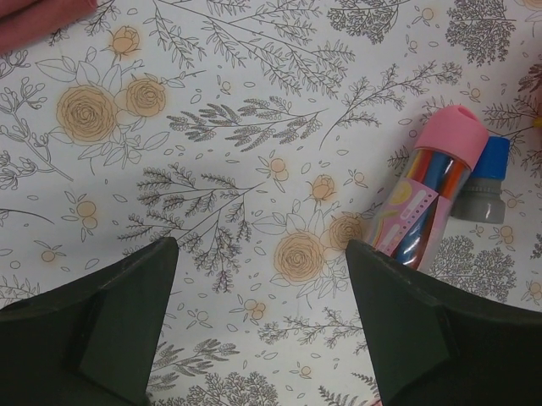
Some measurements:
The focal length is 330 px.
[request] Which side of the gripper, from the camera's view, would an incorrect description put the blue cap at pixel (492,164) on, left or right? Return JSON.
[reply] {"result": "left"}
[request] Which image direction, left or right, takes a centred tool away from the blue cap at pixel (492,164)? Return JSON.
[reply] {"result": "left"}
